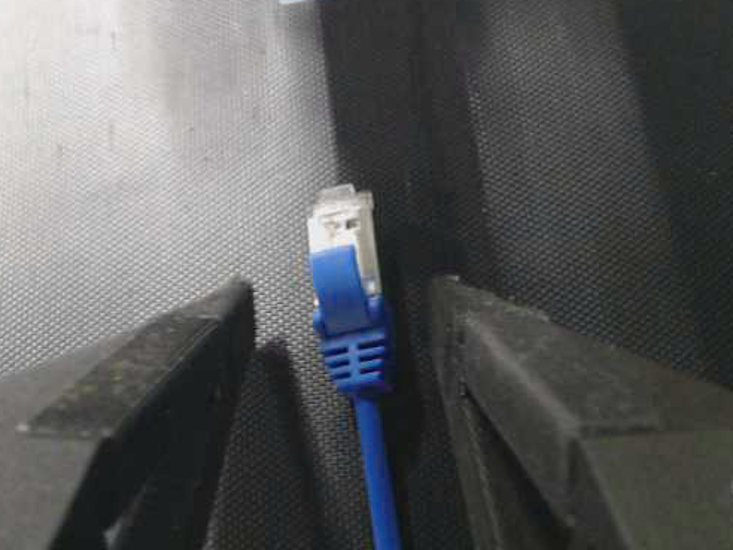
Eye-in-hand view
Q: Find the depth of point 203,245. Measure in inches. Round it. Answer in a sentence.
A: Looking through the camera, point 203,245 is about 6 inches away.
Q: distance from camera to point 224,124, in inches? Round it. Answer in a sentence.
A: In this image, the depth of point 224,124 is roughly 7 inches.
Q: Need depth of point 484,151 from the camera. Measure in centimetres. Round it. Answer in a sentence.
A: From the lens, point 484,151 is about 16 centimetres away.
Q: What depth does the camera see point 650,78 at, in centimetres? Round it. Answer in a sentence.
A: From where the picture was taken, point 650,78 is about 16 centimetres away.
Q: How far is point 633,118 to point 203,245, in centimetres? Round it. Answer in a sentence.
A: From point 633,118 to point 203,245 it is 7 centimetres.
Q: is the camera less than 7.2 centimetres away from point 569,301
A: Nope
